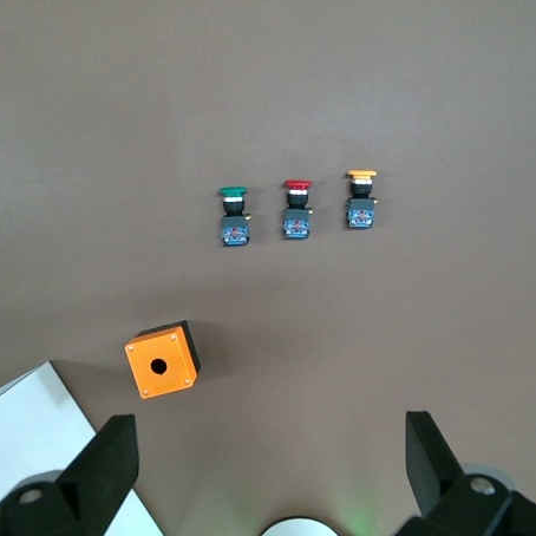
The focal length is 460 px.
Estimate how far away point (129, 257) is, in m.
0.650
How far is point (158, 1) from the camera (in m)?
0.602
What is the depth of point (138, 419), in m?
0.683
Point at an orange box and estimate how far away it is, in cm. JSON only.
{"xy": [163, 358], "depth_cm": 60.6}
